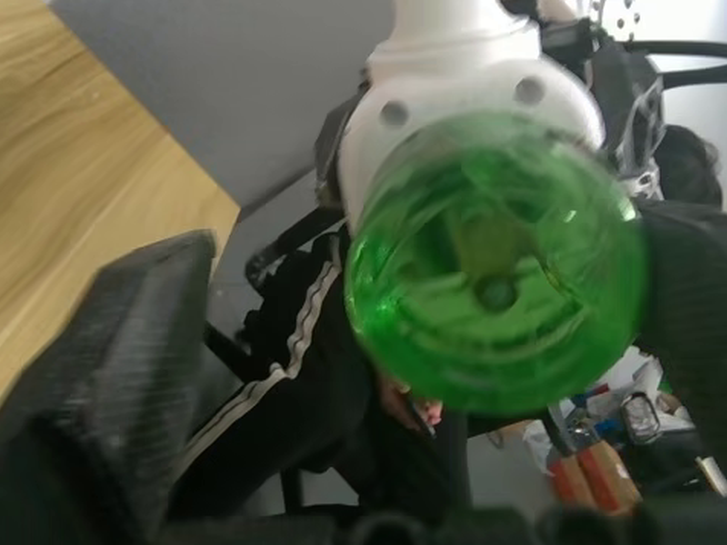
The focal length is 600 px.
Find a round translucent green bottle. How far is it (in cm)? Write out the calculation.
Pixel: (497, 267)
Edges: (362, 214), (639, 318)
Apparent size = √((639 − 362)² + (318 − 214)²) = 296 px
Real size ≈ 4.6 cm
Distance from the camera = focal length × real size / apparent size = 600 × 4.6 / 296 = 9.3 cm
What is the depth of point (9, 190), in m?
0.355
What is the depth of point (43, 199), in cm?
37.4
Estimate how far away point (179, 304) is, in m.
0.083
